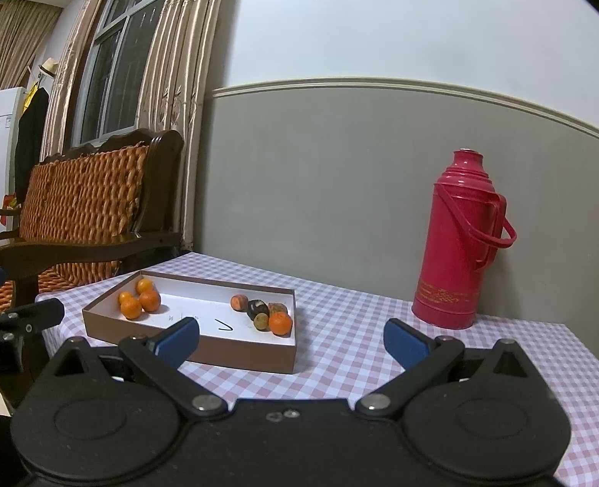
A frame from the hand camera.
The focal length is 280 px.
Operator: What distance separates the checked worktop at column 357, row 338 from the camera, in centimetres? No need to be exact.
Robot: The estimated depth of the checked worktop at column 357, row 338 from the camera is 47 centimetres.
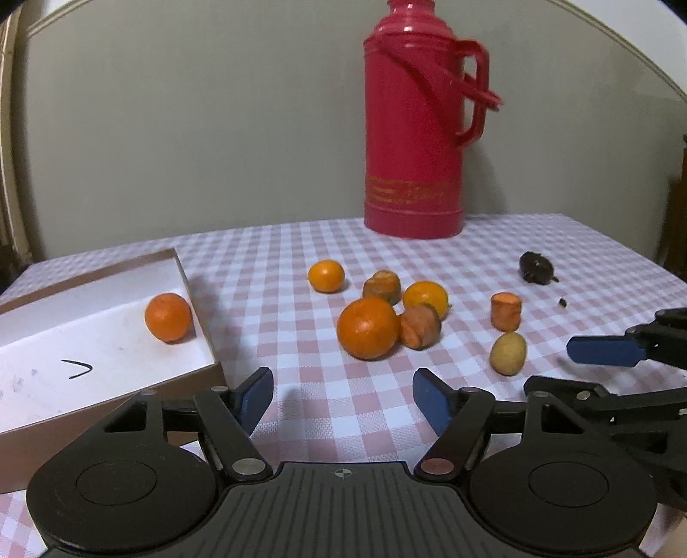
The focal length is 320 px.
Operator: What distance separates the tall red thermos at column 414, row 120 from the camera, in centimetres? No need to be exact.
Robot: The estimated depth of the tall red thermos at column 414, row 120 from the camera is 36 centimetres.
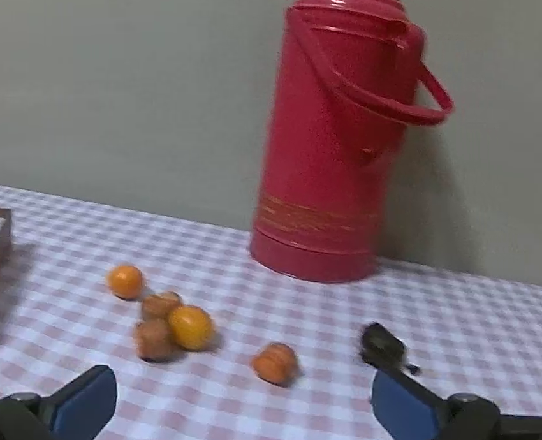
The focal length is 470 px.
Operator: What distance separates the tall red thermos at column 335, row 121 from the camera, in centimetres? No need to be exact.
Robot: The estimated depth of the tall red thermos at column 335, row 121 from the camera is 47 centimetres.
